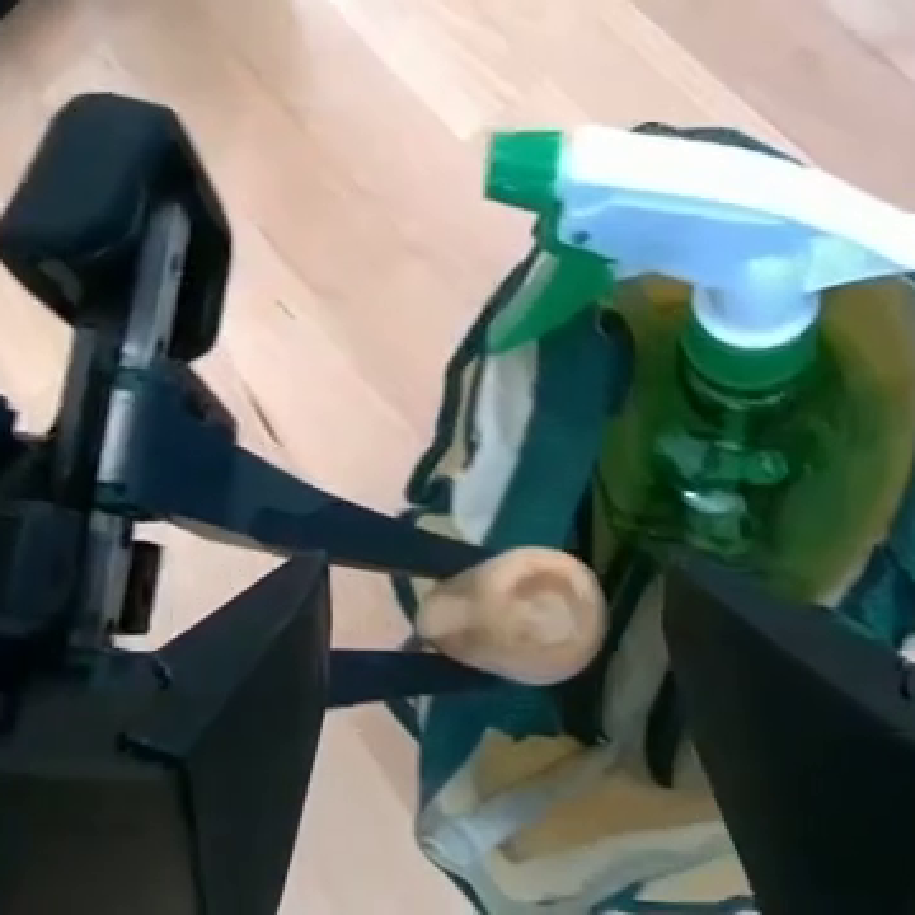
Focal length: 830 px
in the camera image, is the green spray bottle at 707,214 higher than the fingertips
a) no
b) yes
b
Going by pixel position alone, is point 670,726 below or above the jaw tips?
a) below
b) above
a
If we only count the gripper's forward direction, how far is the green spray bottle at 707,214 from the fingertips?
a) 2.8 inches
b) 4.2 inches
a
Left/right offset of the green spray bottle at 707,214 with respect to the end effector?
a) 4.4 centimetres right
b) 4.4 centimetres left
a
